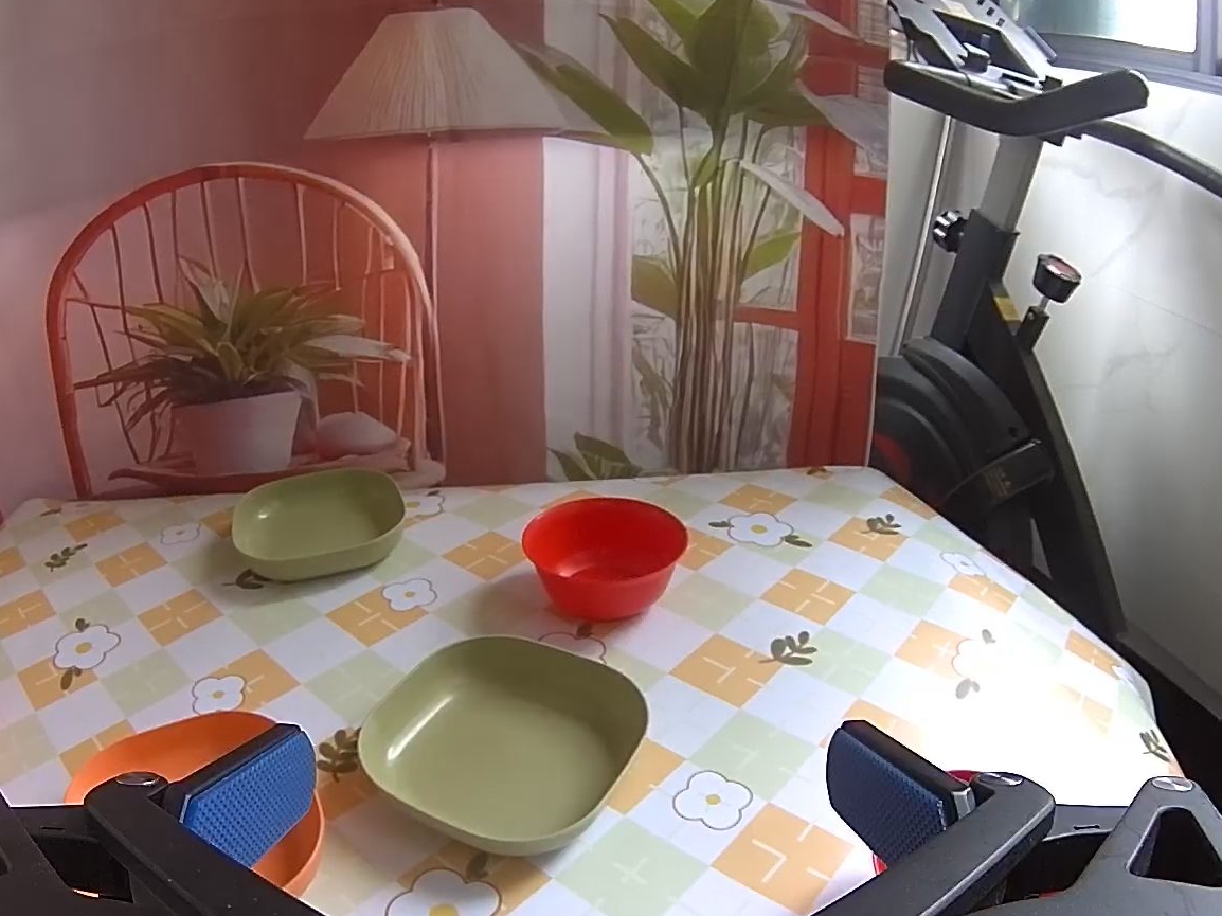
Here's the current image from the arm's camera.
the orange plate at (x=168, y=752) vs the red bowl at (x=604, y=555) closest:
orange plate
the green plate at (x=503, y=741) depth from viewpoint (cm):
46.0
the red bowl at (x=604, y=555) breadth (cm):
10.8
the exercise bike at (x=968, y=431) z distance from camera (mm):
861
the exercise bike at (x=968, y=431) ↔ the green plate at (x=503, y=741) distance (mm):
701
